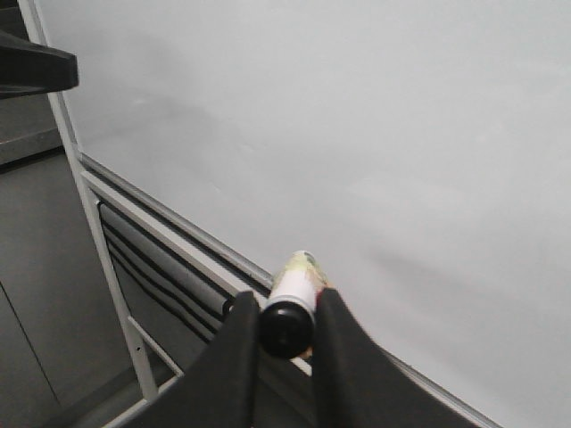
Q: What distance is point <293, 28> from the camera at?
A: ~11.9 inches.
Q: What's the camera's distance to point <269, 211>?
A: ~16.2 inches.
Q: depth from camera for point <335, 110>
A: ~12.0 inches.
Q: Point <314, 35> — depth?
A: ~11.5 inches.
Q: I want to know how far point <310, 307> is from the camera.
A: ~4.3 inches.
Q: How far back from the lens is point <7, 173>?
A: ~31.8 inches.
